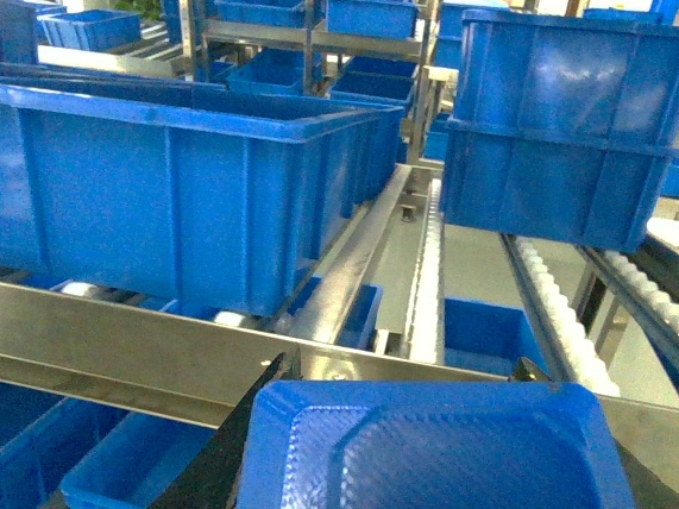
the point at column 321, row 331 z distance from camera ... 39.6 cm.
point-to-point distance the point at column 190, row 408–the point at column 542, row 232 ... 61.3 cm.
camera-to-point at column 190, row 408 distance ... 40.0 cm.
